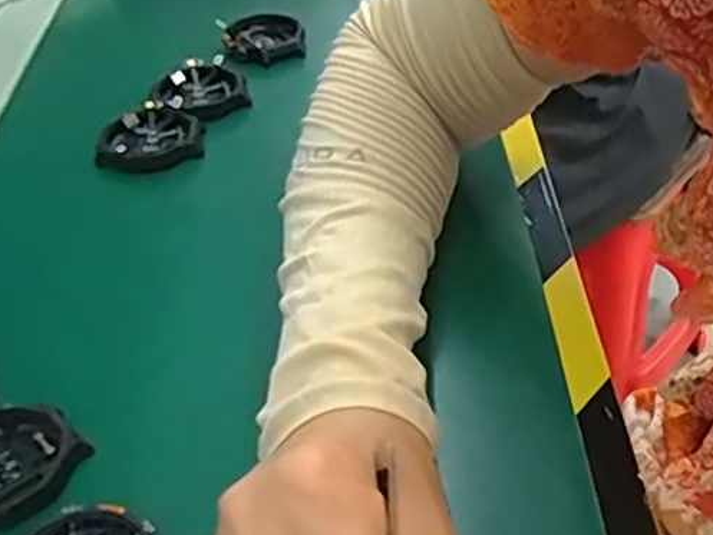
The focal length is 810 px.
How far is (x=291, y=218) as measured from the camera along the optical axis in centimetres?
33.5

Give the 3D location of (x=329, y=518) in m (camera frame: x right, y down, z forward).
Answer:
(-0.006, 0.059, 0.187)

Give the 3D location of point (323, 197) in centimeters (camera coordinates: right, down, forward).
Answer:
(-1.2, -2.6, 32.7)

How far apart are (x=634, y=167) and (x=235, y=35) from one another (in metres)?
0.511

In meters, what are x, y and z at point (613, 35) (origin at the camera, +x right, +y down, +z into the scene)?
(0.092, -0.082, 0.287)

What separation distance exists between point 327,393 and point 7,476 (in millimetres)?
133

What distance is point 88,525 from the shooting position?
0.916 feet

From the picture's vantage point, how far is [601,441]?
11.15 inches

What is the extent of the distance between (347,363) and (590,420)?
0.330 ft

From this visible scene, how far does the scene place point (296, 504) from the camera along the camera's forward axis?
0.191 meters

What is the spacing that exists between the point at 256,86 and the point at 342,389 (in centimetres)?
30.0

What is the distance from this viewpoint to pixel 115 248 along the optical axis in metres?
0.464

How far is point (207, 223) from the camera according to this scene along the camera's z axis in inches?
19.46

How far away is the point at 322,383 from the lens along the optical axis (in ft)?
0.841

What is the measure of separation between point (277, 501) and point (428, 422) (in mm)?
77

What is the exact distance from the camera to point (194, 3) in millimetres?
706

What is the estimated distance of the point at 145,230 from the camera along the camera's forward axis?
46.9 cm
